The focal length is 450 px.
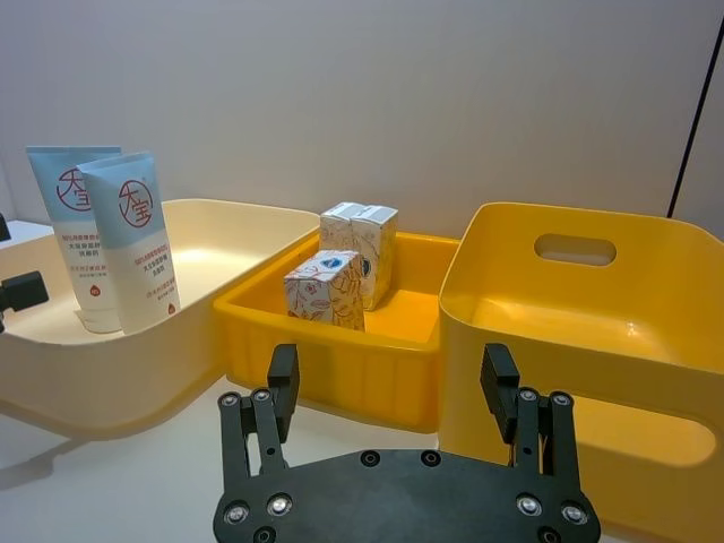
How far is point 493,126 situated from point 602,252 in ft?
0.576

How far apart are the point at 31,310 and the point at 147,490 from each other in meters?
0.296

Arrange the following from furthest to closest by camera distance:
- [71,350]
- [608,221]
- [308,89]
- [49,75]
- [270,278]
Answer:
1. [49,75]
2. [308,89]
3. [608,221]
4. [270,278]
5. [71,350]

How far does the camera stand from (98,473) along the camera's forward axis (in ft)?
0.924

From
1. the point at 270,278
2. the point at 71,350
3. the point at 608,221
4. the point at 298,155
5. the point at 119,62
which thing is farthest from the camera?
the point at 119,62

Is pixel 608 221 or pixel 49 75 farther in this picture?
pixel 49 75

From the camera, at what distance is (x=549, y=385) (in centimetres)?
21.9

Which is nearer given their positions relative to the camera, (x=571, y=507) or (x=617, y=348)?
(x=571, y=507)

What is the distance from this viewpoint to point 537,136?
45.0 centimetres

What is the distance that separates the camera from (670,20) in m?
0.382

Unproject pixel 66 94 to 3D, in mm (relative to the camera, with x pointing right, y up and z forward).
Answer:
(-434, 258, 640)

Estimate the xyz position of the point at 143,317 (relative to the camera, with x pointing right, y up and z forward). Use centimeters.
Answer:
(-18.3, -3.8, 36.6)

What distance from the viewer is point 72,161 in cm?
39.2

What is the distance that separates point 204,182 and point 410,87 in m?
0.317

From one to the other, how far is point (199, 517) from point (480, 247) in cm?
34.8

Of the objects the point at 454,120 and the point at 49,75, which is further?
the point at 49,75

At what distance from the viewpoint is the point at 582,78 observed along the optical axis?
0.419 m

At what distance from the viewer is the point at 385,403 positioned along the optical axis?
32.3cm

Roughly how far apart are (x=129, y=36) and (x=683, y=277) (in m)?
0.699

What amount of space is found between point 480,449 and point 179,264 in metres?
0.483

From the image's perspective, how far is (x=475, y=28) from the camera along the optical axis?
436 mm

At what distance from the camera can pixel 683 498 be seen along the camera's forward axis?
0.732 ft

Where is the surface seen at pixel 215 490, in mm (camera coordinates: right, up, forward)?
(-92, -135, 272)
